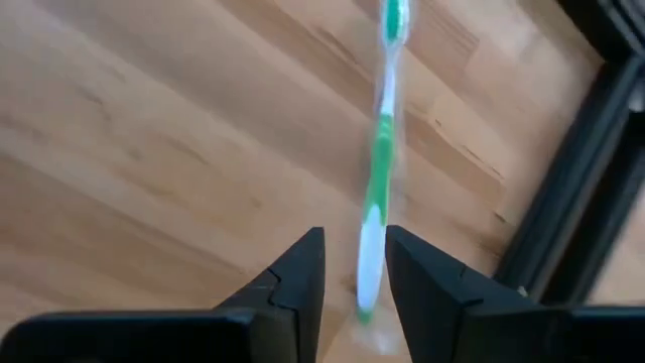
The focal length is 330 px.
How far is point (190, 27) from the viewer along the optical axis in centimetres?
13.8

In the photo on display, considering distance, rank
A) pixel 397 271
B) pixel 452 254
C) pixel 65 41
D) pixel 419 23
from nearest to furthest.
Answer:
pixel 397 271 → pixel 65 41 → pixel 419 23 → pixel 452 254

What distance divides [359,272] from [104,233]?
0.125m

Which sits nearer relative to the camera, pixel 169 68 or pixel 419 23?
pixel 169 68

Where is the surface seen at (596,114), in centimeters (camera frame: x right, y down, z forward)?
(18.2, -4.5, 22.0)

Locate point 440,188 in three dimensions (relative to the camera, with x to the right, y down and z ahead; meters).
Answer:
(0.066, 0.004, 0.193)

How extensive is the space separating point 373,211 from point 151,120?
11.6cm

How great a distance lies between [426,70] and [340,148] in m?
0.067

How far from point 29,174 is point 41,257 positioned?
34 mm

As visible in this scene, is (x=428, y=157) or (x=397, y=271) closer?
(x=397, y=271)

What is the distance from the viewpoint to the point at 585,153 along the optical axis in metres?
0.215

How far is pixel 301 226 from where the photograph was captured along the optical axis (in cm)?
16.9

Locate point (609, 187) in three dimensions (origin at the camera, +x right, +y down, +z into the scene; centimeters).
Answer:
(19.6, 0.5, 22.5)

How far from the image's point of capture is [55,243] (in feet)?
0.431

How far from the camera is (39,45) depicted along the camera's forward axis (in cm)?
12.2

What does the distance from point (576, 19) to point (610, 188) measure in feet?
0.385

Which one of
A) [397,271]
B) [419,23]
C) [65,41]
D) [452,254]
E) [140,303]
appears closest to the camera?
[397,271]

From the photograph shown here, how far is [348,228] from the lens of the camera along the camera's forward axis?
0.580 feet

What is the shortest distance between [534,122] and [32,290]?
282mm

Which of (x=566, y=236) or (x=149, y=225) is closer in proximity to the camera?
(x=149, y=225)

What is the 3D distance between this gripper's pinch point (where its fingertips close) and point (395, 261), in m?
0.019

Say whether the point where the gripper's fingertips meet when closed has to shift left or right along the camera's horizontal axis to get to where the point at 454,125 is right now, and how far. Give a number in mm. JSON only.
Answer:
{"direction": "right", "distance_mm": 63}

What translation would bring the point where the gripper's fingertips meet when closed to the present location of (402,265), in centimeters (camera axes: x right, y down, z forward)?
(0.9, 0.4, -2.2)

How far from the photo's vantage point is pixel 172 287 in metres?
0.150

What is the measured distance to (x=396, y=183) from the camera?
182 millimetres

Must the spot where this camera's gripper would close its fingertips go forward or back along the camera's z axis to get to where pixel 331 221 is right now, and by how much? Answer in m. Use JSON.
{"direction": "forward", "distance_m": 0.064}

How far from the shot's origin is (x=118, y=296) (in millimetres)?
142
